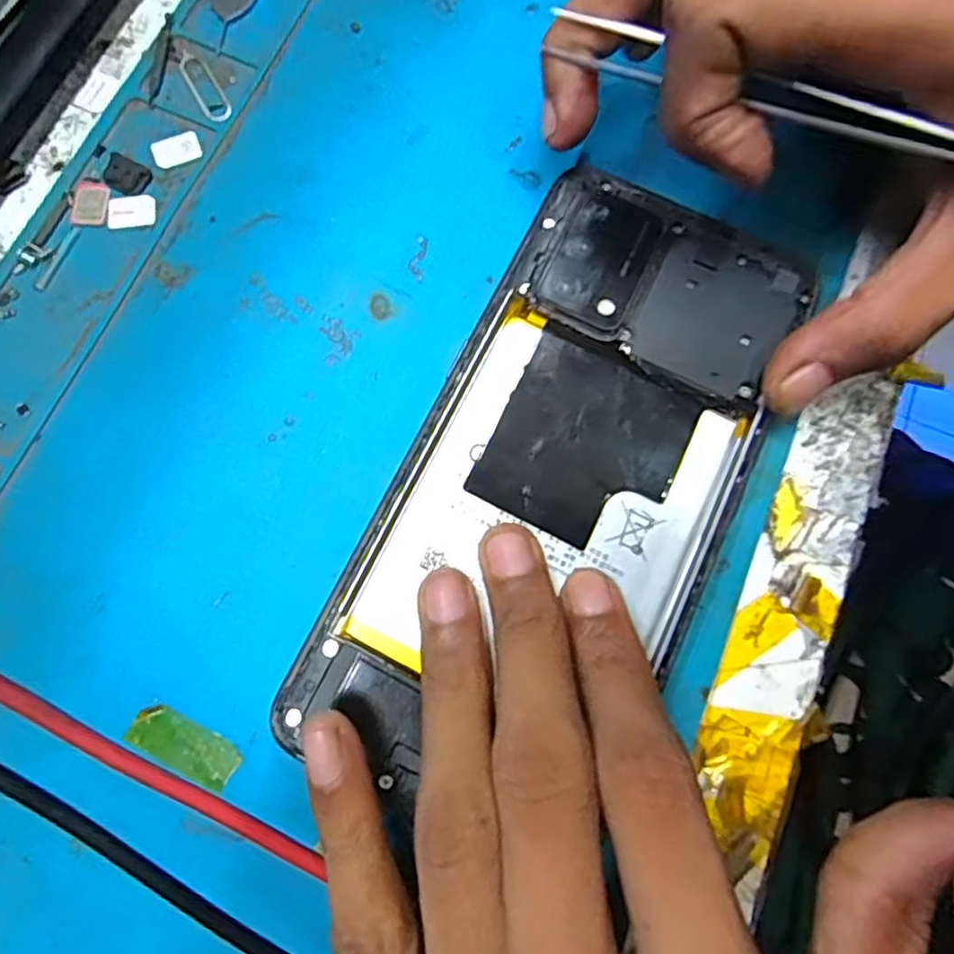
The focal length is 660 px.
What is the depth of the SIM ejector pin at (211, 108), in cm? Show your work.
Endpoints: (182, 51), (226, 121)
Physical size ≈ 2.3 cm
Apparent size = sqrt((226 - 182)^2 + (121 - 51)^2) = 83 px
Depth = focal length * physical size / apparent size = 660 * 2.3 / 83 = 18.3 cm
